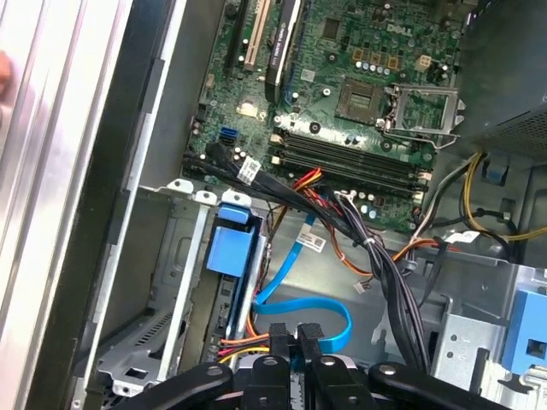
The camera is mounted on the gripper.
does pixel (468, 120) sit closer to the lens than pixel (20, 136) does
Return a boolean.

True

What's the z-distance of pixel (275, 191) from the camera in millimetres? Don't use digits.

Two hundred sixty-nine millimetres

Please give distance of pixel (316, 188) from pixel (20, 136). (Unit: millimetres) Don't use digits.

Three hundred twenty-one millimetres

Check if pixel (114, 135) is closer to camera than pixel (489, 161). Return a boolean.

True

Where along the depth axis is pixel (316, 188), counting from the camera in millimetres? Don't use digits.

Three hundred three millimetres

